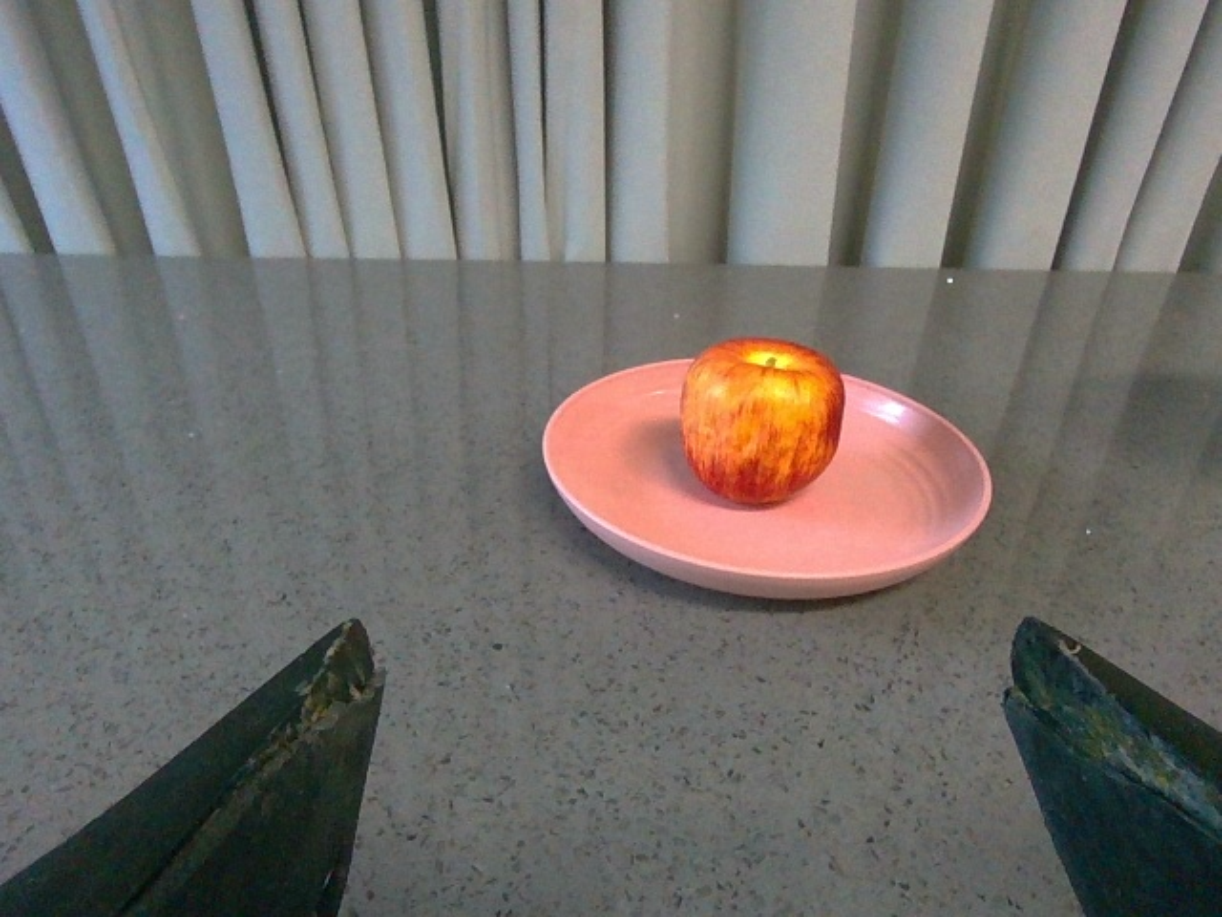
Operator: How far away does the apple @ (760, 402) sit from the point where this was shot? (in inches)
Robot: 12 inches.
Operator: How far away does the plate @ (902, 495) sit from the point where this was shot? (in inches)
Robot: 14 inches.
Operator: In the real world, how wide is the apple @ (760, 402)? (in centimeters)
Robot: 7 centimeters.
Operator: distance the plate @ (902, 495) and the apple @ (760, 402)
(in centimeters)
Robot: 9 centimeters.
